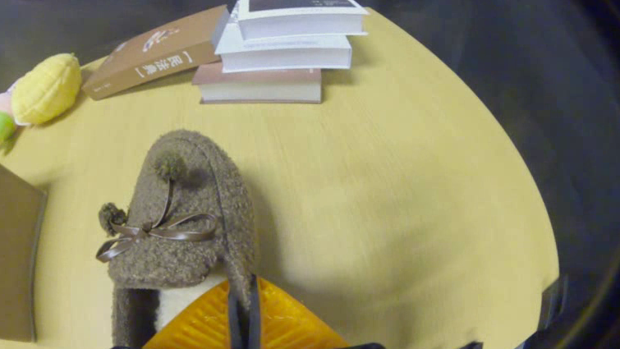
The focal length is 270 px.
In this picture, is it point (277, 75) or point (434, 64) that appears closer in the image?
point (277, 75)

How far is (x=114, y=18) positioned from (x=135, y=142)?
57.6 centimetres

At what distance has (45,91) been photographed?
10.62 inches

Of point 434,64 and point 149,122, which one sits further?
point 434,64

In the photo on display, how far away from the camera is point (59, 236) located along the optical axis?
0.698 feet

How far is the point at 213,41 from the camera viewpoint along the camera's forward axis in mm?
302

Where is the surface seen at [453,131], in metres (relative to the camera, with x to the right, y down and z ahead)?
(0.182, -0.059, 0.298)

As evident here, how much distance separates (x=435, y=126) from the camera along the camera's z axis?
30.0cm

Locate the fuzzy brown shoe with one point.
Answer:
(180, 218)

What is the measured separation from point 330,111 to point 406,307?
250 mm

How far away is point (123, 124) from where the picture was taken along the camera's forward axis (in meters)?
0.308

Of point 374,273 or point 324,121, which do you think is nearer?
point 374,273

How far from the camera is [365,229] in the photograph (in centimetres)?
23.5

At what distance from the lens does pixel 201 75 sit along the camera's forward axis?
1.015 ft

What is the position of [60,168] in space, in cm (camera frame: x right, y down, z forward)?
(-35.6, -1.2, 26.6)

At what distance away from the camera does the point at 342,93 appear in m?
0.327

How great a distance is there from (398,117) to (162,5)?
679 millimetres

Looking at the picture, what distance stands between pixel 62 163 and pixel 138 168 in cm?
16.0
